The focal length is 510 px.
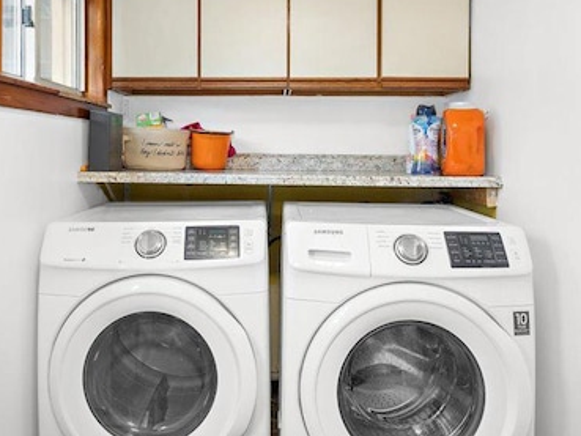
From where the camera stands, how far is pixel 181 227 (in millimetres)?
1621

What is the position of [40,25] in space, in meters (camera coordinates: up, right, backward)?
(0.79, -1.04, -1.96)

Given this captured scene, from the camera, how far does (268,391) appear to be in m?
1.64

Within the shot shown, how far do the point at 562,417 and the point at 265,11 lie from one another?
1.88 meters

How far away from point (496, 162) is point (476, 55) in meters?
0.50

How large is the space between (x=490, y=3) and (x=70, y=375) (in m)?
2.07

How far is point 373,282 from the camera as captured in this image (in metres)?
1.56

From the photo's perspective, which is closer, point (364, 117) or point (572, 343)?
point (572, 343)

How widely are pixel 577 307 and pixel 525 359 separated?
0.22m

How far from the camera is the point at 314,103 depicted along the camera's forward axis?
101 inches

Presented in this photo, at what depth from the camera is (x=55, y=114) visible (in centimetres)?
172

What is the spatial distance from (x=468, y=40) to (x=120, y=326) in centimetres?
187

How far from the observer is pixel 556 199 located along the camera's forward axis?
167 centimetres

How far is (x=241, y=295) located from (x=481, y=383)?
2.46 feet

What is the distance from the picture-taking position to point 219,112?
2530mm

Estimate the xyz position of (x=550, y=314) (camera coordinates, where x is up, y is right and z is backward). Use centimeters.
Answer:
(-30, 83, -175)

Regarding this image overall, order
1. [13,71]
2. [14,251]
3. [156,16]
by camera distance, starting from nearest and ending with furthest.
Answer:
[14,251] < [13,71] < [156,16]

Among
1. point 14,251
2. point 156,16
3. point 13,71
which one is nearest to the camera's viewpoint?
point 14,251

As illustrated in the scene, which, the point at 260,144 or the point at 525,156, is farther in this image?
the point at 260,144

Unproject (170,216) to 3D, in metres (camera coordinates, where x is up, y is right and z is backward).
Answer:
(0.01, -0.43, -1.79)

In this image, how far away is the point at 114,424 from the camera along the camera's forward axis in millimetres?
1630

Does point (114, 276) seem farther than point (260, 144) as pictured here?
No

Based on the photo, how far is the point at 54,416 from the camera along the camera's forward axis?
5.20 ft
